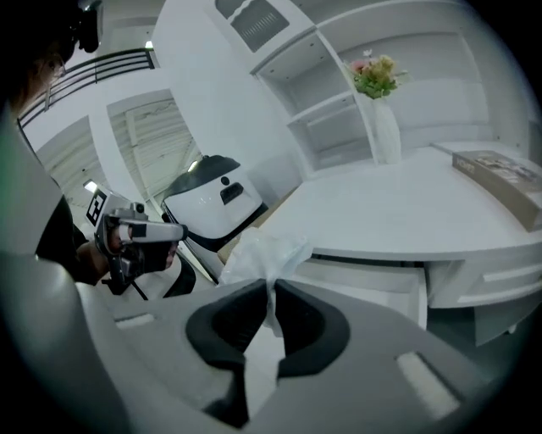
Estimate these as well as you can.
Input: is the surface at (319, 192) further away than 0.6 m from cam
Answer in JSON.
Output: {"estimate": false}
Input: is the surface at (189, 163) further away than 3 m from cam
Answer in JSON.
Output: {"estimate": true}
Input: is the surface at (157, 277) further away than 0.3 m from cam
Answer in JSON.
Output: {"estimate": true}
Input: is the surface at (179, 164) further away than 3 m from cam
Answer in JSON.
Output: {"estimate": true}
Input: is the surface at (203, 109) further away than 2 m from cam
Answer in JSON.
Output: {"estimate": false}
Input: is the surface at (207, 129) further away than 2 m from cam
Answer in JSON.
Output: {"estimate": false}
